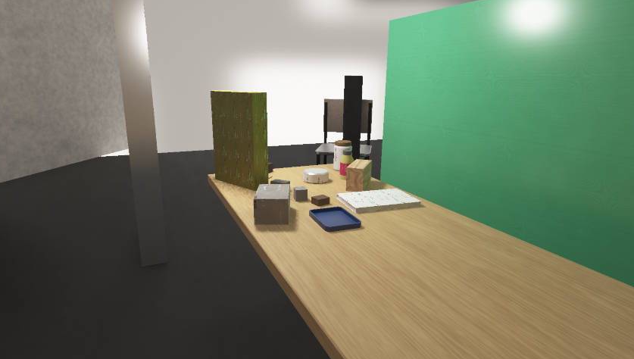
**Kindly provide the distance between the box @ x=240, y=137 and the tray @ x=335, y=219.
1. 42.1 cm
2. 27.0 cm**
1

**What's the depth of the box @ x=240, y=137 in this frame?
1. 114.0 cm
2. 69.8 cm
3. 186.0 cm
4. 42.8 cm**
1

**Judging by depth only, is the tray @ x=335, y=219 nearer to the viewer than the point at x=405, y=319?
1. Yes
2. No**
2

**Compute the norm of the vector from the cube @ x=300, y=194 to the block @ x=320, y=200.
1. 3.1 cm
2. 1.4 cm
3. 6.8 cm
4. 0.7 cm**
3

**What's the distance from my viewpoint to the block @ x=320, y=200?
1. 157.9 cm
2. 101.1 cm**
2

